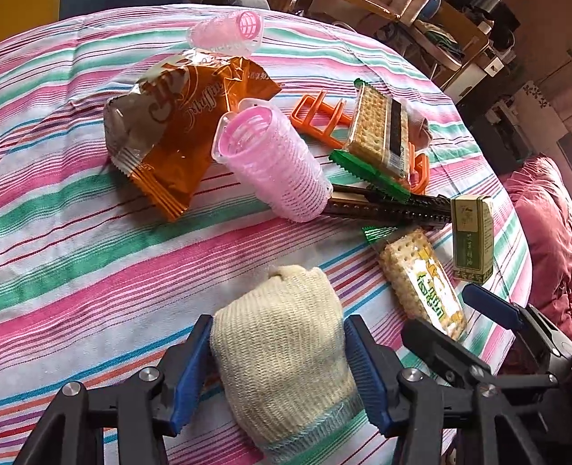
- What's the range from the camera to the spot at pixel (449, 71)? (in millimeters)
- 1359 millimeters.
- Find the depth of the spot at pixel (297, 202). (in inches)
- 5.6 inches.
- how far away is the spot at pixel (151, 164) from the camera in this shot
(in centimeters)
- 12.9 centimeters.
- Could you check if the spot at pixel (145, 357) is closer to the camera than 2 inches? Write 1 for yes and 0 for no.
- 0
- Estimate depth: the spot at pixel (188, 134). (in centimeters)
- 13.4 centimeters.
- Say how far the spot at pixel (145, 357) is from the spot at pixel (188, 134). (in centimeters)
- 11.3 centimeters.
